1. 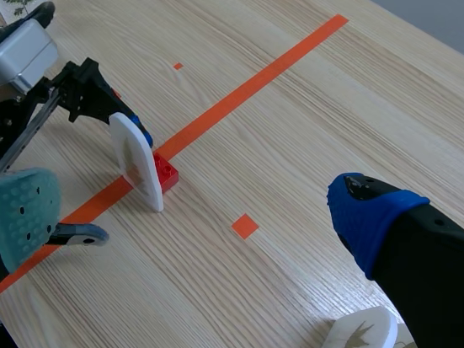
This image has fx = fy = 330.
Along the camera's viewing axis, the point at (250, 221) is 33 cm out.
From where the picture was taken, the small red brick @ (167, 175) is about 33 cm away.
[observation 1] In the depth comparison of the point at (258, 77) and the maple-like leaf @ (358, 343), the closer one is the maple-like leaf @ (358, 343).
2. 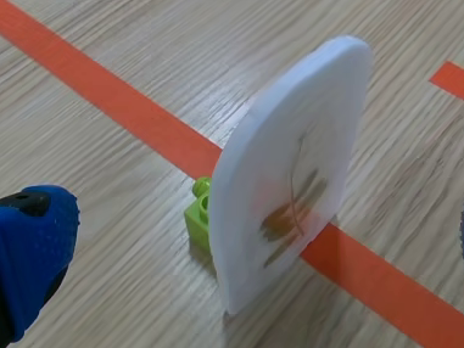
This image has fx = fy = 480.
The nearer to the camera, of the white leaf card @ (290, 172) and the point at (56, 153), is the white leaf card @ (290, 172).
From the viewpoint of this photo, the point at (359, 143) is 22 cm away.
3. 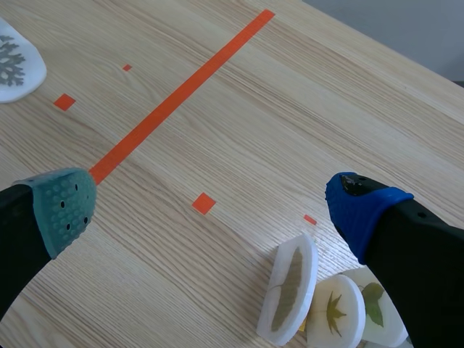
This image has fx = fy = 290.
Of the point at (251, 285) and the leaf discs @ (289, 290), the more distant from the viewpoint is the point at (251, 285).
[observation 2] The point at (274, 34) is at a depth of 26 cm.
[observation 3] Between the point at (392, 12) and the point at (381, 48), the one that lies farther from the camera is the point at (392, 12).
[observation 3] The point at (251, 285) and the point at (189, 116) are 22 cm apart.
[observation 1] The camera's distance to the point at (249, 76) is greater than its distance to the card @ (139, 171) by 12 cm.
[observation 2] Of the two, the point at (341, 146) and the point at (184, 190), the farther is the point at (184, 190).
